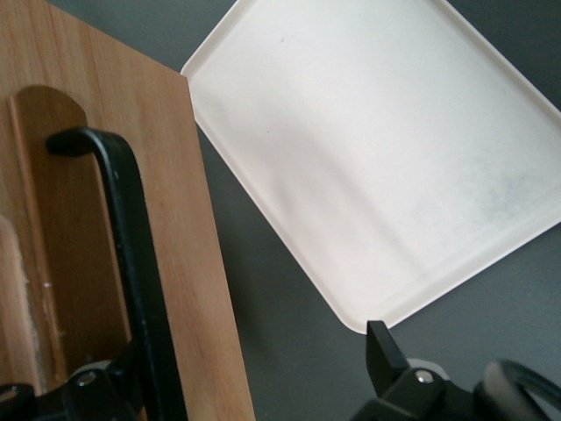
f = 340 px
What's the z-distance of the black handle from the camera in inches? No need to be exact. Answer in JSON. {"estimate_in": 4}
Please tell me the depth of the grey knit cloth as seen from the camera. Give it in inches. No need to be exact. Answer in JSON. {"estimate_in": null}
